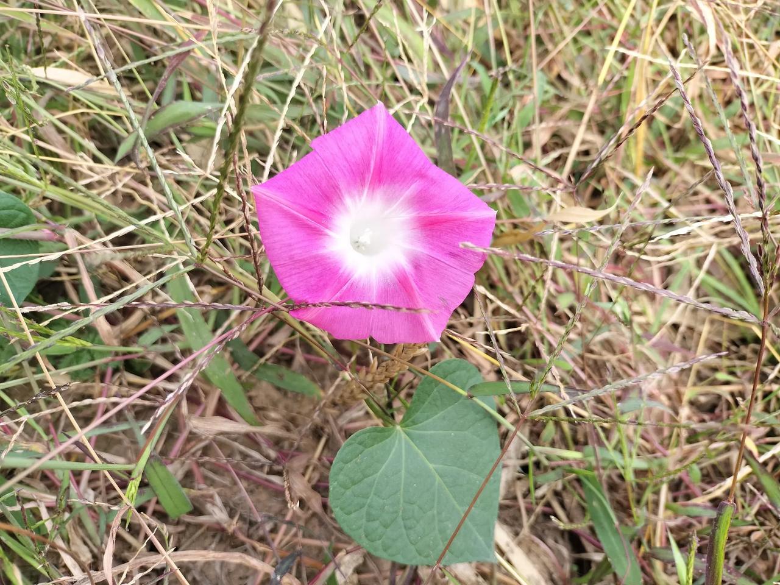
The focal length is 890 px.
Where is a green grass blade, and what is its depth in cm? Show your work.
Pixel: (217, 361)
Endpoints: (170, 281), (250, 423)
Apparent size = sqrt((250 - 170)**2 + (423 - 281)**2) = 163 px
Physical size ~ 4.6 cm
Depth = focal length * physical size / apparent size = 890 * 4.6 / 163 = 25.1 cm
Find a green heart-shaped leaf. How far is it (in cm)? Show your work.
Pixel: (422, 476)
Endpoints: (381, 556), (475, 369)
Apparent size = sqrt((475 - 381)**2 + (556 - 369)**2) = 209 px
Physical size ~ 5.6 cm
Depth = focal length * physical size / apparent size = 890 * 5.6 / 209 = 23.8 cm
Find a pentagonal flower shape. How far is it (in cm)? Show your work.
Pixel: (373, 233)
Endpoints: (297, 162), (453, 307)
Apparent size = sqrt((453 - 297)**2 + (307 - 162)**2) = 213 px
Physical size ~ 5.3 cm
Depth = focal length * physical size / apparent size = 890 * 5.3 / 213 = 22.1 cm
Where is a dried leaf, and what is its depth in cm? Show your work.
Pixel: (233, 428)
Endpoints: (189, 423), (295, 437)
Apparent size = sqrt((295 - 189)**2 + (437 - 423)**2) = 107 px
Physical size ~ 3.0 cm
Depth = focal length * physical size / apparent size = 890 * 3.0 / 107 = 25.0 cm
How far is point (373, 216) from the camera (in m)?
0.234
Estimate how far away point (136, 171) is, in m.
0.259
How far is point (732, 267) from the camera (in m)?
0.310
